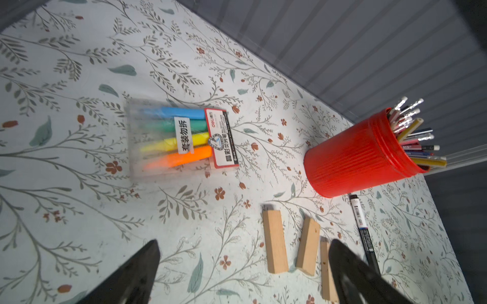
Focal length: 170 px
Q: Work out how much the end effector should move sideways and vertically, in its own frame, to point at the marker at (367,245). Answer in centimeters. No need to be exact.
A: 25 cm right, 22 cm down
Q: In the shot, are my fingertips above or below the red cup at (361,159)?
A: Below
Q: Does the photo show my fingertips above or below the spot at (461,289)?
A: Above
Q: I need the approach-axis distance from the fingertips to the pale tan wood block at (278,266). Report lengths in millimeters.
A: ~79 mm
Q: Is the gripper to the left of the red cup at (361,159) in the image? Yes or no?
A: Yes
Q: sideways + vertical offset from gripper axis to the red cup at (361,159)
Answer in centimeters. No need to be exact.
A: 18 cm right, 4 cm down
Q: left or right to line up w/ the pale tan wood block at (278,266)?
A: Right
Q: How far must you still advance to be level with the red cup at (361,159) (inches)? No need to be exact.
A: ~7 in
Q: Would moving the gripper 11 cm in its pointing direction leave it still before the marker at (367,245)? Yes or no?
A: Yes
